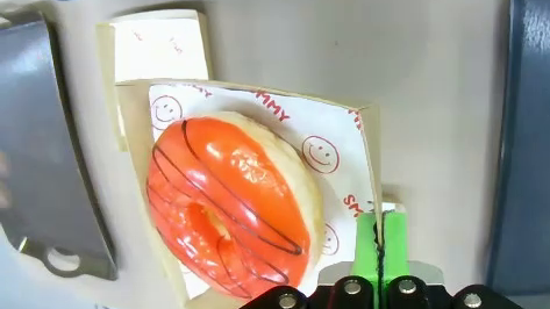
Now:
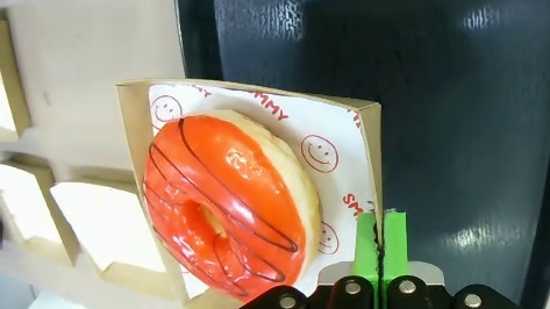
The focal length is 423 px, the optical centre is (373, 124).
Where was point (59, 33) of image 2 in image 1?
[307, 39]
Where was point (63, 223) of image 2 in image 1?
hidden
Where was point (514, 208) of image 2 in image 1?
out of view
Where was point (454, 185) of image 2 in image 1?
out of view
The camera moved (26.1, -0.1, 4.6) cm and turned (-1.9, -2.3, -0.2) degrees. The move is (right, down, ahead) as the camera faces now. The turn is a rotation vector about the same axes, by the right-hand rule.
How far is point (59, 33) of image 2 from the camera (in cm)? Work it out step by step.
Same point in image 1: (307, 39)
Lens distortion: too large to triangulate
Depth by eye ≈ 32.5 cm
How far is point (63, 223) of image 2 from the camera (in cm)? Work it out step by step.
Same point in image 1: hidden, so can't triangulate
Depth by eye ≈ 41.8 cm
